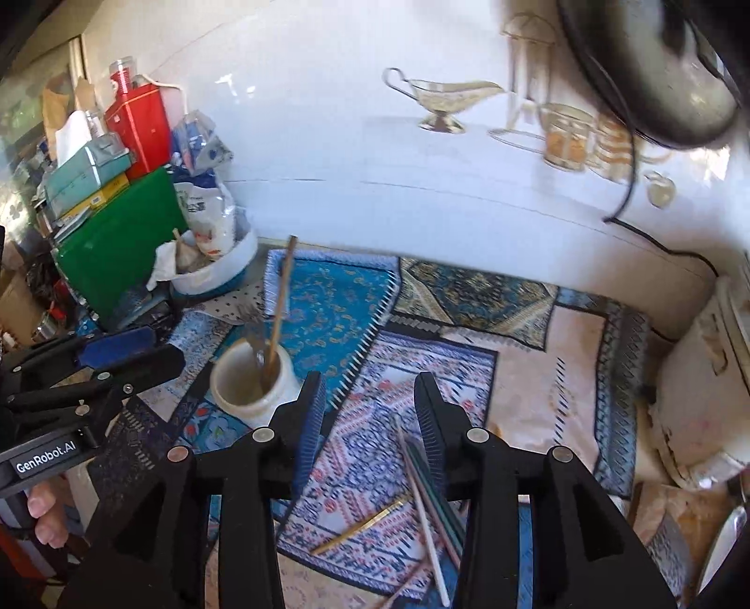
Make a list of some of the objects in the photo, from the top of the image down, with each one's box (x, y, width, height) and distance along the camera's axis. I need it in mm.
- plastic bag: [172, 111, 61, 66], 305 mm
- plastic bag: [168, 166, 67, 94], 367 mm
- white plastic container: [172, 208, 86, 88], 394 mm
- wooden spoon: [260, 235, 38, 159], 293 mm
- metal fork: [237, 302, 30, 67], 450 mm
- white plastic container: [210, 340, 91, 89], 298 mm

